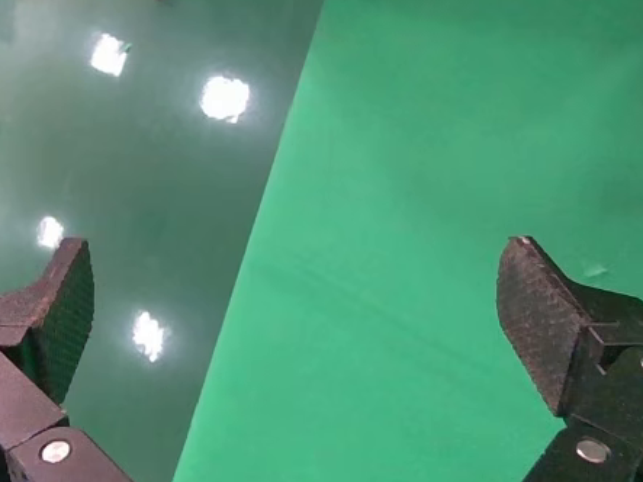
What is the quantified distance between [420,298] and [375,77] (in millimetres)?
119

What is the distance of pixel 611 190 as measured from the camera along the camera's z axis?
10.77 inches

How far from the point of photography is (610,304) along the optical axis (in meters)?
0.129

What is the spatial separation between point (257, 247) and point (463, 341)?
141 millimetres

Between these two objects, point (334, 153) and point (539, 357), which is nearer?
point (539, 357)

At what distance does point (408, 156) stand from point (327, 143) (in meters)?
0.053

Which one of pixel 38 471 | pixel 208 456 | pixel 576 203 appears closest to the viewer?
pixel 38 471

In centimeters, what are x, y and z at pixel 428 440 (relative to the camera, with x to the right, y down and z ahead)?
(5.3, 10.0, 32.5)

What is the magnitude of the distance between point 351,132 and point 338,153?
1.4cm

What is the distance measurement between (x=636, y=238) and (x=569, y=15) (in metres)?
0.100

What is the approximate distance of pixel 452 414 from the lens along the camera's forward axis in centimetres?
31.7

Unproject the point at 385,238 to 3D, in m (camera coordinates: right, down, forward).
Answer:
(0.033, -0.001, 0.338)

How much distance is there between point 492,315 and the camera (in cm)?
30.4

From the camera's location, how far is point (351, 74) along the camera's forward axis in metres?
0.350

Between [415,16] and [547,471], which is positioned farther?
[415,16]

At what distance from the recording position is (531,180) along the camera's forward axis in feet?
0.959

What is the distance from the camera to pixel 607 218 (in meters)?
0.275

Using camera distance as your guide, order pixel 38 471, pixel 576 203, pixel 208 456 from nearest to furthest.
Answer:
pixel 38 471 → pixel 576 203 → pixel 208 456

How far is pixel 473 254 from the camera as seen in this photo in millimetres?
310

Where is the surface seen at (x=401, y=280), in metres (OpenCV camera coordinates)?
(0.040, 0.020, 0.333)

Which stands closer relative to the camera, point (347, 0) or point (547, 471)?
point (547, 471)

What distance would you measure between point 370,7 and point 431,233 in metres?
0.126

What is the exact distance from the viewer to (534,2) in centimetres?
29.1
